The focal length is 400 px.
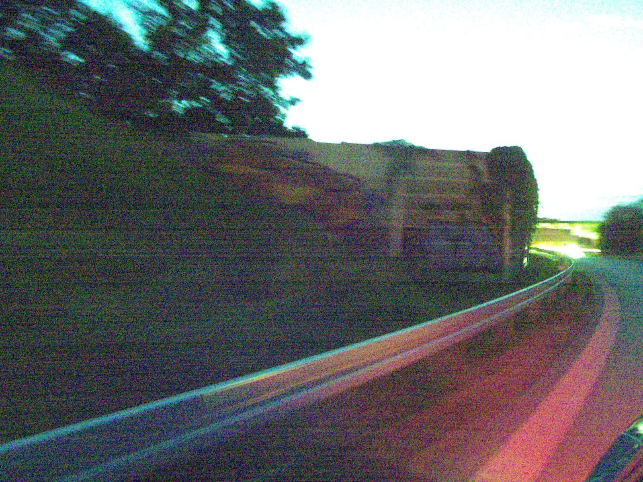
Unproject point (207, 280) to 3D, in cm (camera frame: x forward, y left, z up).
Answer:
(556, 159, -53)

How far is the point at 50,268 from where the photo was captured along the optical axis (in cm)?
469

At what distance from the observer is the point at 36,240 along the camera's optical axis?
4861 millimetres

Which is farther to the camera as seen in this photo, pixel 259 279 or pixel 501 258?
pixel 501 258

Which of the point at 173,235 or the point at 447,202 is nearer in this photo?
the point at 173,235

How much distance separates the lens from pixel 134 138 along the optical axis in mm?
9600

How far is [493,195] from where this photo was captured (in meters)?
13.4

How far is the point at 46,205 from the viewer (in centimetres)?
572

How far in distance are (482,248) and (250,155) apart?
808cm

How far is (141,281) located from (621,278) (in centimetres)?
1716

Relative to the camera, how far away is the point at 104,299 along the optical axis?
15.4 ft

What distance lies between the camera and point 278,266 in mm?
5981

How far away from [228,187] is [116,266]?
6.80 metres

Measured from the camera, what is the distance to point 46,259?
4.69m

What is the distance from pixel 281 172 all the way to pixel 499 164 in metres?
7.21

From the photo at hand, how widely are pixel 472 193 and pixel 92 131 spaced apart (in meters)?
11.0

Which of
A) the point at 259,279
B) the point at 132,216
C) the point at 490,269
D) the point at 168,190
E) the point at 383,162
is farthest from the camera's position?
the point at 490,269

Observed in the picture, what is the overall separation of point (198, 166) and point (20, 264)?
713cm

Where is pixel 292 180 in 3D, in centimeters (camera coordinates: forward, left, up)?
(1190, 87, 175)

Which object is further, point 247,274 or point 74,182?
point 74,182

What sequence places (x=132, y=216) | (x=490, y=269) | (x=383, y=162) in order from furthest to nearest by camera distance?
(x=490, y=269) > (x=383, y=162) > (x=132, y=216)

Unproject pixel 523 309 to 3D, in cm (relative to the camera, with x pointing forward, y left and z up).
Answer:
(835, -419, -137)

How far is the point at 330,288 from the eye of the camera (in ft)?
22.0
